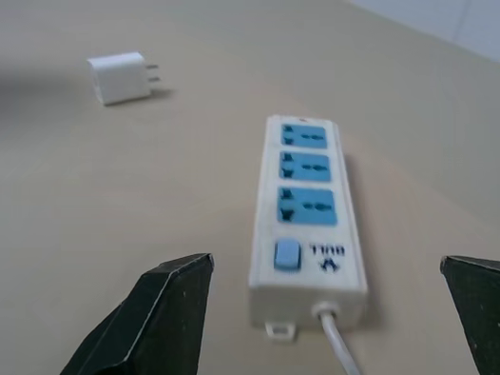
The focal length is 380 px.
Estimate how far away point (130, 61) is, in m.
0.332
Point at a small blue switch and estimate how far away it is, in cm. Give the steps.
Position in the image: (286, 253)
Edges: (274, 255), (300, 255)
Size in pixels = 300 − 274 = 26 px
True size ≈ 1.2 cm
Depth = focal length × true size ÷ size in pixels = 380 × 1.2 ÷ 26 = 17.5 cm
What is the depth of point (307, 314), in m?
0.180
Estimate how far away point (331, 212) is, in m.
0.204
